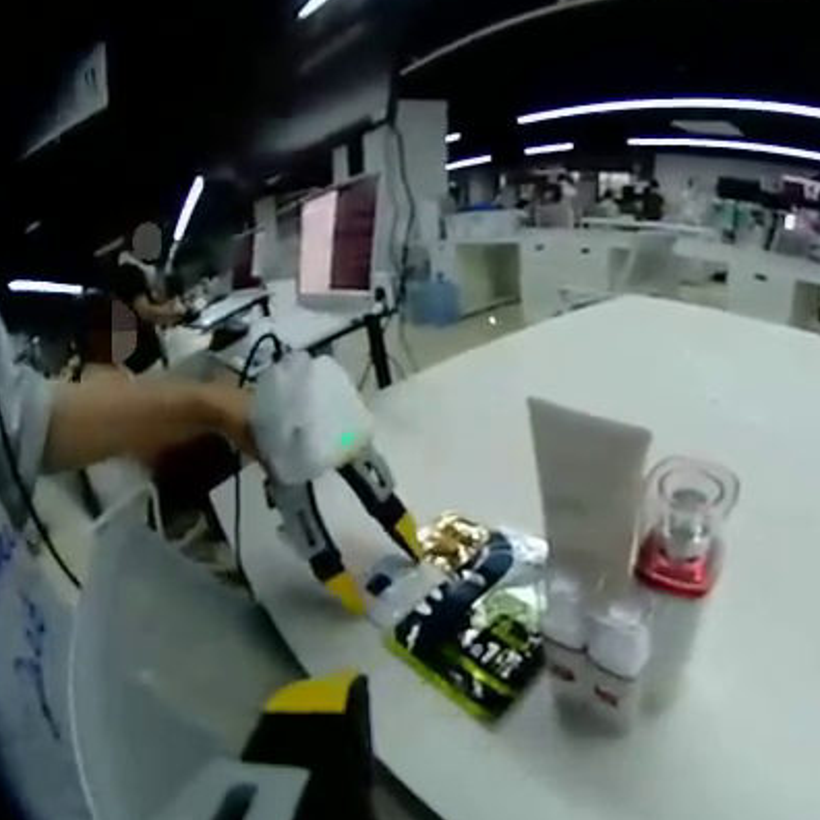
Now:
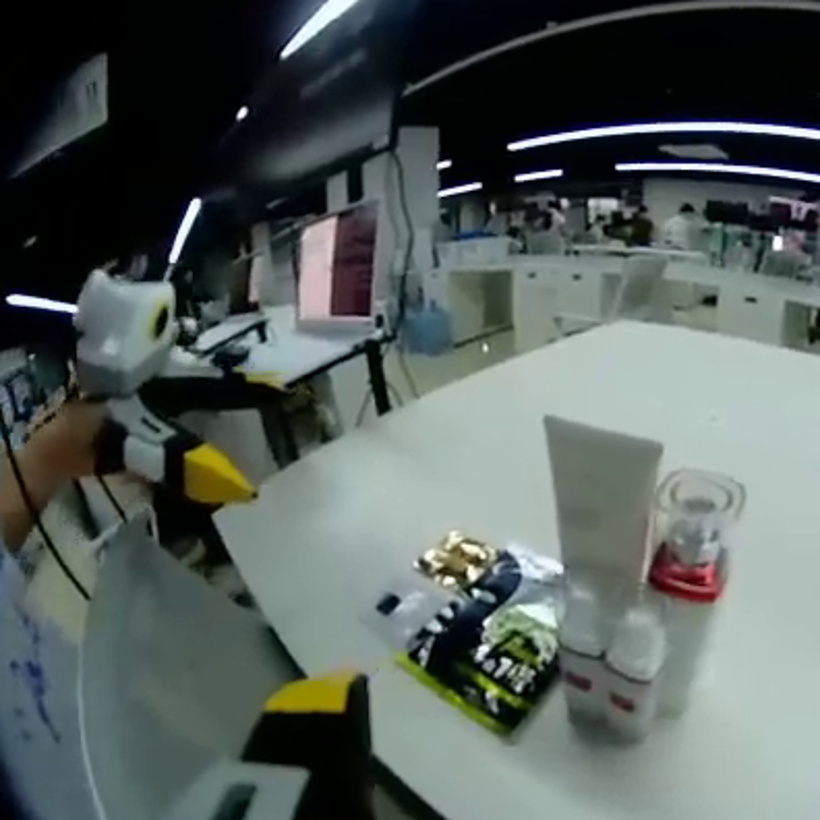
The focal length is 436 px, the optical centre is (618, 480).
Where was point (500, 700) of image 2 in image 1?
[486, 687]
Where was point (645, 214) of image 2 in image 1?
[656, 189]
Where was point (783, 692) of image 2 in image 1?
[775, 688]
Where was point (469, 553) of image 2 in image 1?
[461, 533]
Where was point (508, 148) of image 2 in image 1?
[518, 121]
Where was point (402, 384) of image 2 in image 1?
[403, 357]
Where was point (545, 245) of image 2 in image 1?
[554, 218]
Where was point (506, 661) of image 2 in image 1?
[493, 646]
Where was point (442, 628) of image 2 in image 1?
[430, 611]
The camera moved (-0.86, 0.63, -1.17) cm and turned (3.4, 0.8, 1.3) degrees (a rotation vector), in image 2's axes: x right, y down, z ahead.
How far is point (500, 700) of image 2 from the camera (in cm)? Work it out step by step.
Same point in image 1: (486, 687)
Lens distortion: too large to triangulate
Depth ≈ 26.0 cm
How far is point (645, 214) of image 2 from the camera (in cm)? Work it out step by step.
Same point in image 1: (656, 189)
Lens distortion: too large to triangulate
Depth ≈ 474.2 cm
